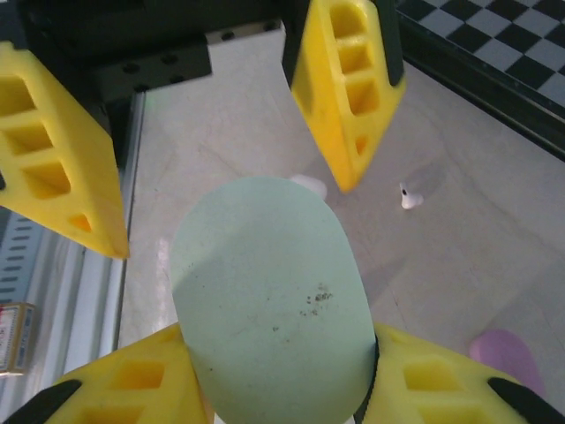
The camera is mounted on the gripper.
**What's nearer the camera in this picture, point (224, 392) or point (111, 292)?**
point (224, 392)

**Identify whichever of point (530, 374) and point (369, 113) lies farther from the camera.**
point (530, 374)

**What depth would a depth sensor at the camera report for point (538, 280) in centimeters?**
32.0 cm

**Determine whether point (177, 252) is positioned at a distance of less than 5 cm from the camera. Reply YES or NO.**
NO

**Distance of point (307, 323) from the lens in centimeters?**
7.1 cm

